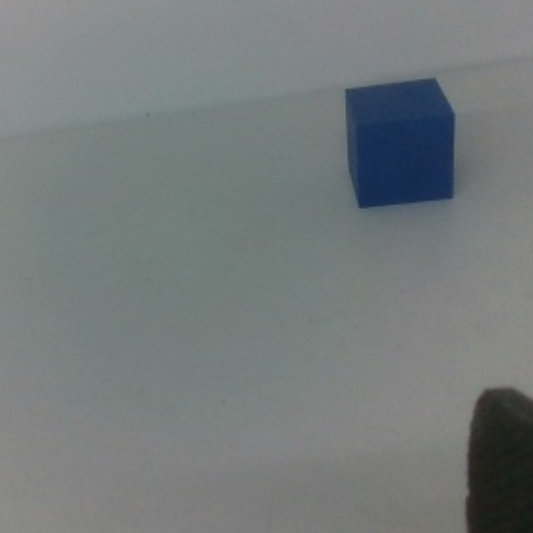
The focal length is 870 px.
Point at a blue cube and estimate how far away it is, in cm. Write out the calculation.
Pixel: (398, 112)
Edges: (395, 84), (408, 201)
Size in pixels = sqrt((408 - 395)**2 + (201 - 84)**2) = 118 px
True size ~ 6.3 cm
Distance = focal length * true size / size in pixels = 870 * 6.3 / 118 = 46.4 cm
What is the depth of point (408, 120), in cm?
43.8
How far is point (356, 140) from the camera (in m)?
0.45
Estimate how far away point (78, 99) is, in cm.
62.1
